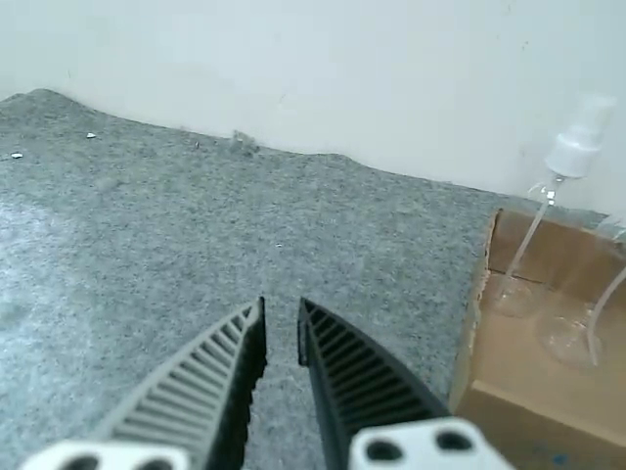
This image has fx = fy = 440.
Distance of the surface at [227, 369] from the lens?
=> 9.6 centimetres
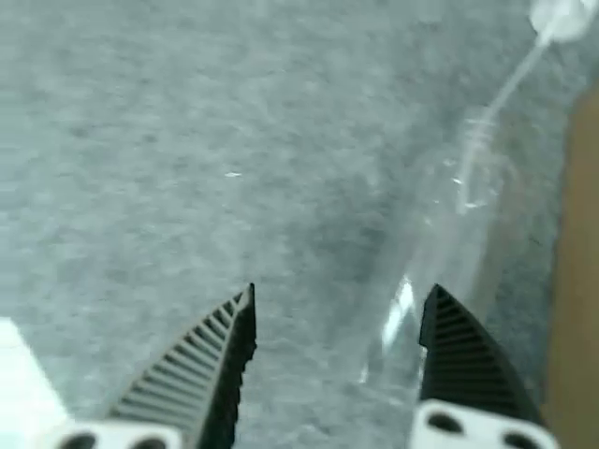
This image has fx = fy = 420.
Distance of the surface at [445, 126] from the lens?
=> 19.3 centimetres
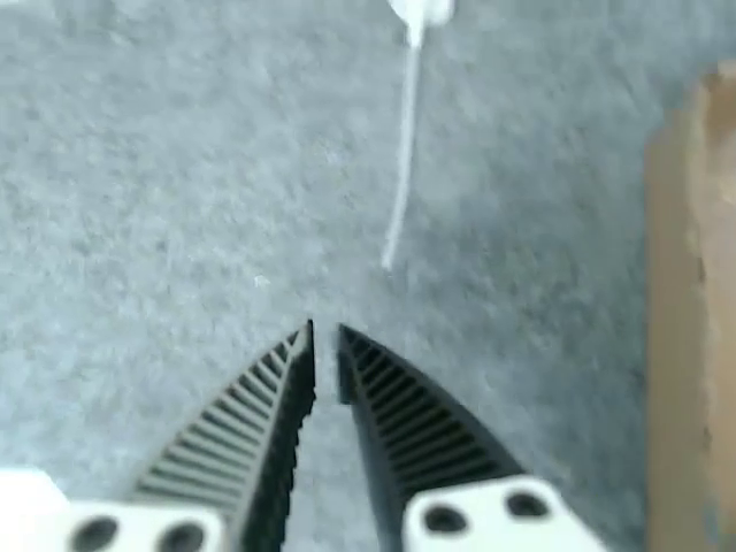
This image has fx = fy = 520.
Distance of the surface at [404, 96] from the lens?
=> 20.9 centimetres
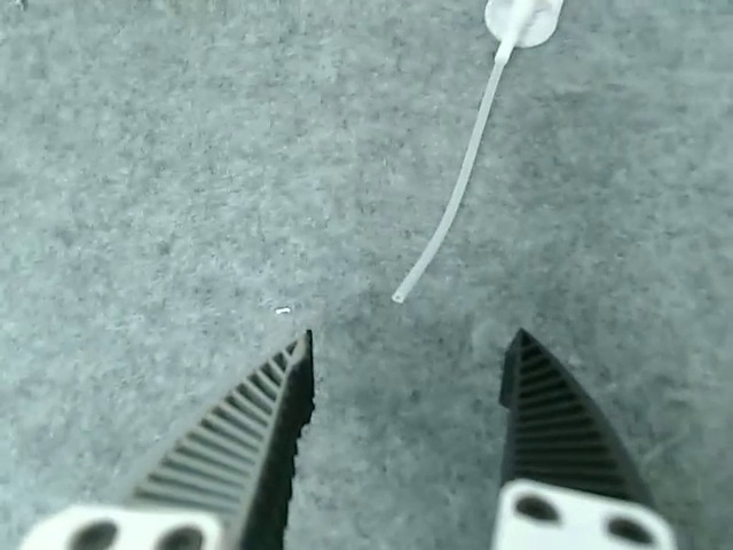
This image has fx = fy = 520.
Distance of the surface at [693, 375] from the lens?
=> 15.0 centimetres
